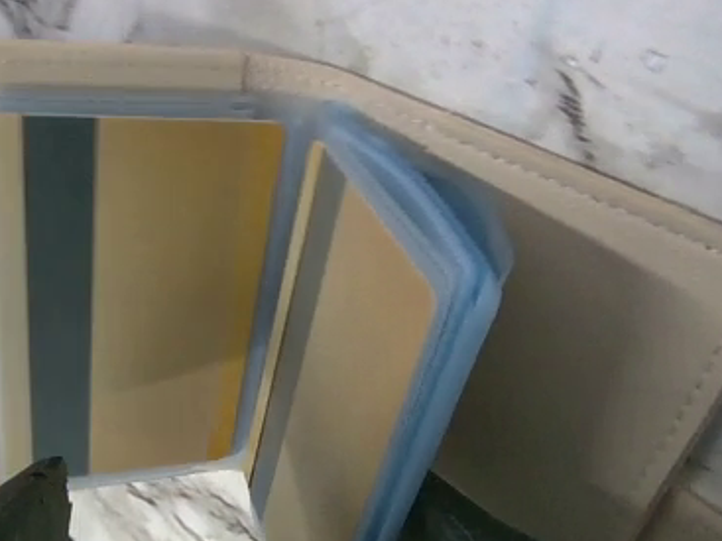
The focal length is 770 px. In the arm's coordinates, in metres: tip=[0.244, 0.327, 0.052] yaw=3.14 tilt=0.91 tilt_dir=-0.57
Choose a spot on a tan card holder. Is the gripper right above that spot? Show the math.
Tan card holder: at (604, 319)
Spot straight below the gripper: (283, 448)
Offset right in the picture ~ 0.051 m
Offset up in the picture ~ 0.035 m
Picture right, in the arm's axes = (cos(yaw), sin(yaw)) = (cos(3.14), sin(3.14)) = (-1.000, 0.002)
Picture up, in the arm's axes = (-sin(yaw), cos(yaw)) = (-0.002, -1.000)
Move = offset right * picture right + offset up * picture up = 0.051 * (-1.000, 0.002) + 0.035 * (-0.002, -1.000) = (-0.051, -0.035) m
Goal = tip + move = (0.244, 0.327) + (-0.051, -0.035) = (0.193, 0.292) m
Distance to move = sqrt((-0.051)**2 + (-0.035)**2) = 0.062 m
Lined up (within 0.02 m)? 0.062 >= 0.02, so no
